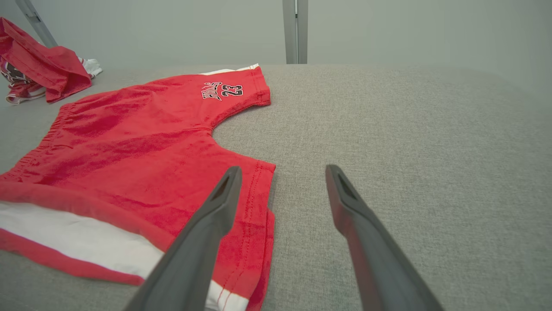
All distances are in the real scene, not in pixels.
- Tell me the distance between point (x=93, y=157) and point (x=210, y=18).
- Roughly 56.0 centimetres
- Tell me how far into the scene point (x=43, y=281) sits, measured from the camera.
- Roughly 15.5 centimetres
- Point (x=210, y=18) — depth?
- Roughly 60.9 centimetres
